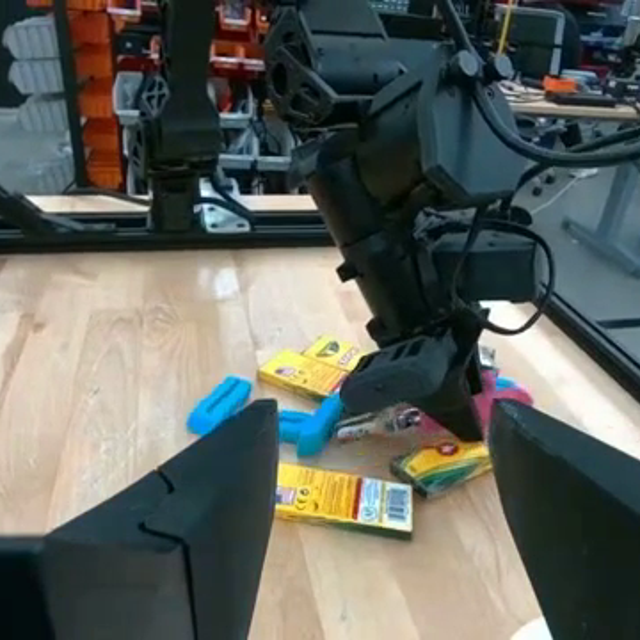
Question: Should the operator aim the camera further right or left to frame the blue eraser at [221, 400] in the middle?
Answer: left

Question: If the gripper and the blue eraser were listed in the camera's left-to-right order, would the blue eraser come first?
Answer: yes

